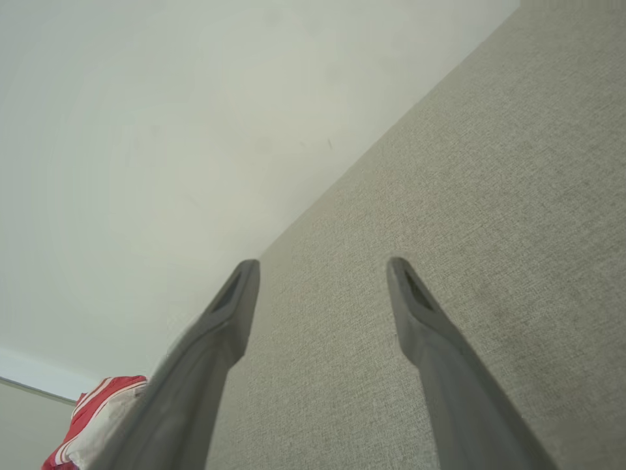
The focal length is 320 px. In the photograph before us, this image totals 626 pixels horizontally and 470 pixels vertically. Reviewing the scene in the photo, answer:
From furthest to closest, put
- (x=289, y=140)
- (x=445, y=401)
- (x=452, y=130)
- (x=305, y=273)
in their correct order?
(x=289, y=140) → (x=305, y=273) → (x=452, y=130) → (x=445, y=401)

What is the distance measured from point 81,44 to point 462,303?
2.177 ft

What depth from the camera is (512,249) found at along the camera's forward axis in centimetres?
16.8

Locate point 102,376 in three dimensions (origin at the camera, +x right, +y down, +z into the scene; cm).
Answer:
(-69.3, 46.6, 104.4)

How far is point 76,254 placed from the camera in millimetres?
769

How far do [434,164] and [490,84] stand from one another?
90 millimetres

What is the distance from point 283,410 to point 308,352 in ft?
0.157

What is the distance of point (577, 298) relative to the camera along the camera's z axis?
13.2cm

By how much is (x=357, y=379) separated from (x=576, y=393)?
0.397 feet

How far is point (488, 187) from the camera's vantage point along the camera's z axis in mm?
205

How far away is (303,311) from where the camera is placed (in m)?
0.295

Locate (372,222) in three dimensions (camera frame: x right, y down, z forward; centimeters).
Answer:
(5.4, -1.2, 29.0)

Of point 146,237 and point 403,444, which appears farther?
point 146,237

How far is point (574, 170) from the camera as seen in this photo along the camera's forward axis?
0.164m

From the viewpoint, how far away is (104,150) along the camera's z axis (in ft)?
2.057

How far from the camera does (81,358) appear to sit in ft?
3.269

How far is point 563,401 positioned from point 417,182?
0.192 m

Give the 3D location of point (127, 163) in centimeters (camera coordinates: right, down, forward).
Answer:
(-35.2, -13.5, 63.8)

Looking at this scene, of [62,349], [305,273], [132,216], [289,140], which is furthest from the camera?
[62,349]

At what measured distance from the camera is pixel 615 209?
13.8 cm

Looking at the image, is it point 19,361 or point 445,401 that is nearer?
point 445,401

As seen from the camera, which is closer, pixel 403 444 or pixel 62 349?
pixel 403 444

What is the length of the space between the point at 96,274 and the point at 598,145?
949 mm
